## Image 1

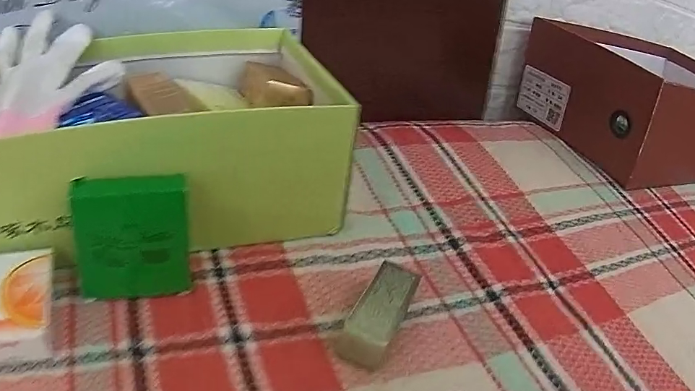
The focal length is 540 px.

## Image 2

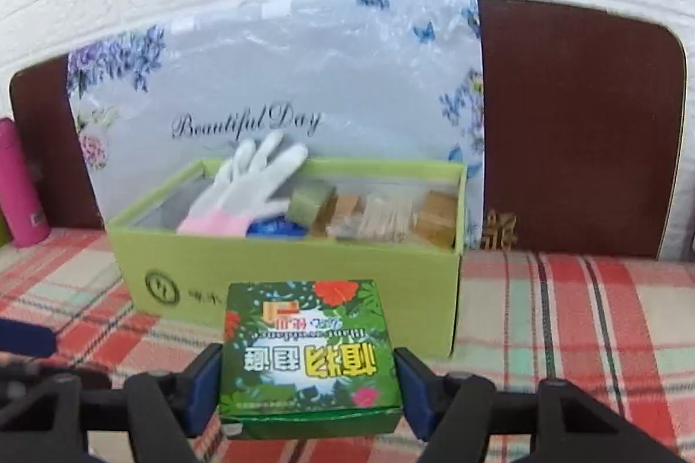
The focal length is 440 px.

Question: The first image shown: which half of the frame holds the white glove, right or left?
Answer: left

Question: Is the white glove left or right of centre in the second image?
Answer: left

